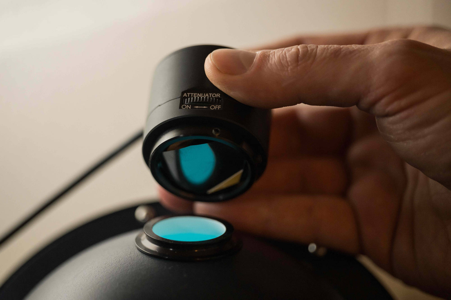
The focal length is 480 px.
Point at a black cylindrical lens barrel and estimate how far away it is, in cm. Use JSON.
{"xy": [202, 131], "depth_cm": 16.4}
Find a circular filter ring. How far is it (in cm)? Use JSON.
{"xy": [188, 231], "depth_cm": 18.1}
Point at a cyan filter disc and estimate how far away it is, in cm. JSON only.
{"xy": [189, 228], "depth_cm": 18.2}
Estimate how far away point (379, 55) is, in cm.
16.2
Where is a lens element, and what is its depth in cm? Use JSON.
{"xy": [203, 166], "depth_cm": 18.4}
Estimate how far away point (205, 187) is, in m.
0.195
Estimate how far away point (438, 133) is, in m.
0.166
